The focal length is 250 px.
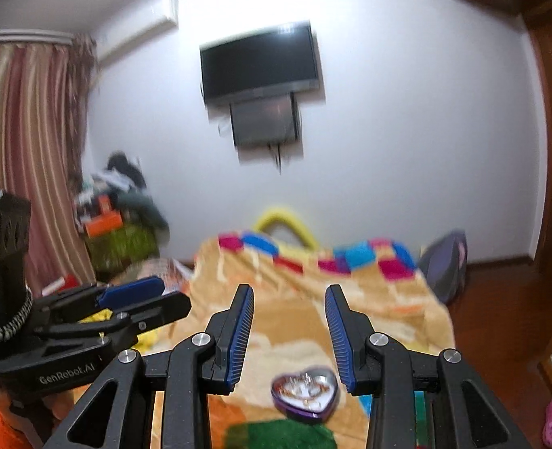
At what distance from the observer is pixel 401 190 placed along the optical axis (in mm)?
1377

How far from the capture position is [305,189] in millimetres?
1518

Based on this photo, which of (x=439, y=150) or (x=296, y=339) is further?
(x=439, y=150)

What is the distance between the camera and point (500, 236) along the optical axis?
4.173ft

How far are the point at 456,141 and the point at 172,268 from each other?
178.0 cm

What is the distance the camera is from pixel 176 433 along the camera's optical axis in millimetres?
42

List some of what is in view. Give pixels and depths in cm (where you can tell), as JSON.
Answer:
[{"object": "striped curtain", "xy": [24, 157]}, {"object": "wall television", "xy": [260, 66], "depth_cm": 126.9}]

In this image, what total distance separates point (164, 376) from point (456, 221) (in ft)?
5.81

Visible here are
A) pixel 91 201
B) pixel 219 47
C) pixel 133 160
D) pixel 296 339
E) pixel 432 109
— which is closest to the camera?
pixel 296 339

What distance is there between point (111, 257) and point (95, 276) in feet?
1.05

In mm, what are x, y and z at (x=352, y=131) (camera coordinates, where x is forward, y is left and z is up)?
(1342, -442, 548)

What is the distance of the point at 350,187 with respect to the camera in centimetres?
144.8

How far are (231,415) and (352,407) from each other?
0.18 meters

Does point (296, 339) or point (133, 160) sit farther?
point (133, 160)

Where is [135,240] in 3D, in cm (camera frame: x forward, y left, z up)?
(162.7, 103.9, -10.8)

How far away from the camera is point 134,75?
1.51 m

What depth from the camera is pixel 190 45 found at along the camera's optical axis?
1.36 metres

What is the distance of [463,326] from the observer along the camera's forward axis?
98.6 cm
